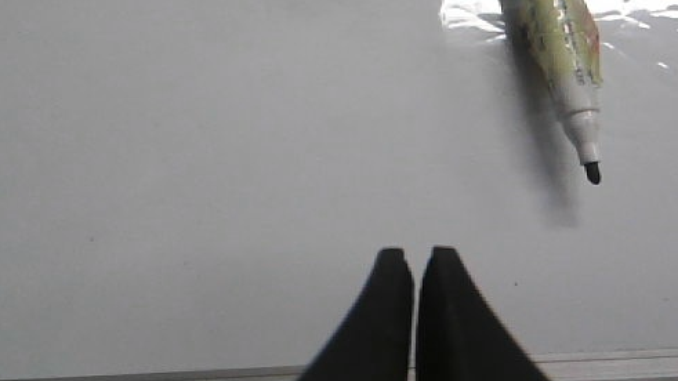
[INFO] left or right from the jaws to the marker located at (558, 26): right
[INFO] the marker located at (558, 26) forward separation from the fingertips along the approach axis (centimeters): 15
